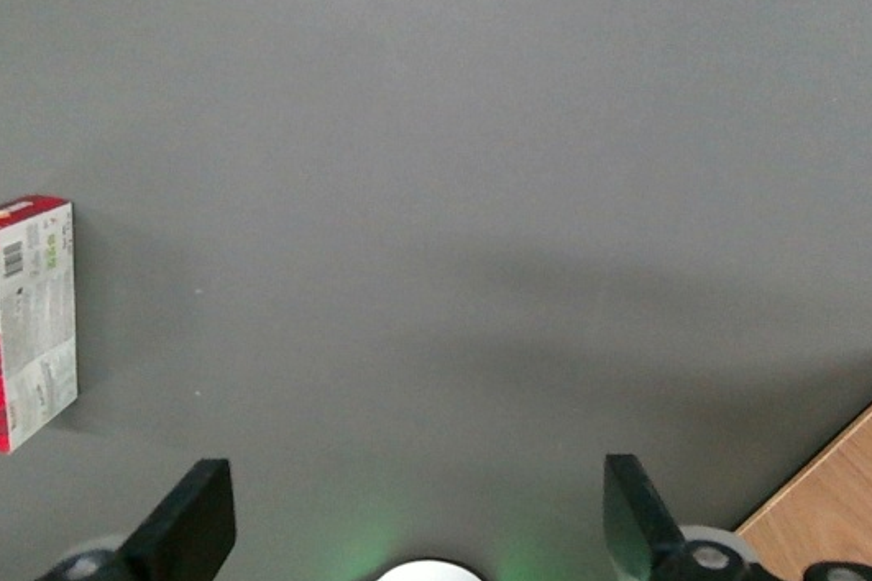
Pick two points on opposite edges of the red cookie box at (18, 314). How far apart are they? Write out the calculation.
Actual size ≈ 21.8 cm
Edges: (7, 204), (31, 438)
Apparent size = √((31 − 7)² + (438 − 204)²) = 235 px
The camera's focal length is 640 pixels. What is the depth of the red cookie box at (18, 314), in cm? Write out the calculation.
Depth = focal length × actual size / apparent size = 640 × 21.8 / 235 = 59.4 cm
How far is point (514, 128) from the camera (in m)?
0.553
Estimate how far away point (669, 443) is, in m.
0.640
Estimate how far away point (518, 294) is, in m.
0.600
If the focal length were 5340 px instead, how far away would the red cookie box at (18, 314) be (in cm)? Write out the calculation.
Depth = focal length × actual size / apparent size = 5340 × 21.8 / 235 = 495.4 cm
